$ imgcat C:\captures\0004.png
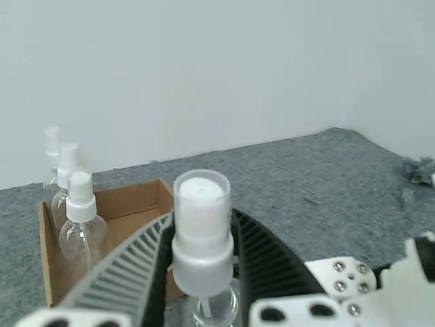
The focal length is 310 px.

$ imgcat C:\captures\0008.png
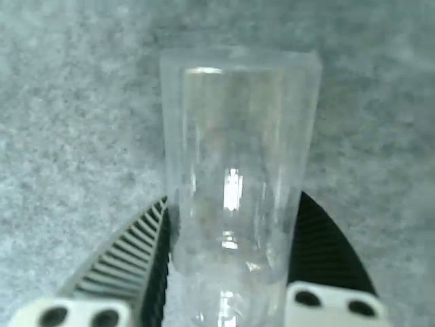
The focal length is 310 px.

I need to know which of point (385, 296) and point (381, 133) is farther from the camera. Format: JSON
{"result": "point (385, 296)"}

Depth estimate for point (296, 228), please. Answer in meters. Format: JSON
{"result_m": 0.124}

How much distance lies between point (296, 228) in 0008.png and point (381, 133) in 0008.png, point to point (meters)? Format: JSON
{"result_m": 0.057}

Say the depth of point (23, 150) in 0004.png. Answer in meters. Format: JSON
{"result_m": 0.488}

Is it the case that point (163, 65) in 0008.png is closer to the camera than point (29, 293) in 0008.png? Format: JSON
{"result": true}

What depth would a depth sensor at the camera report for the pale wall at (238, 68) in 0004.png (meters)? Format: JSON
{"result_m": 0.621}

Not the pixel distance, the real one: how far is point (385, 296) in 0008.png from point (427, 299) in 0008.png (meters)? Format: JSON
{"result_m": 0.024}

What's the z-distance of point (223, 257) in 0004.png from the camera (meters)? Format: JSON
{"result_m": 0.120}

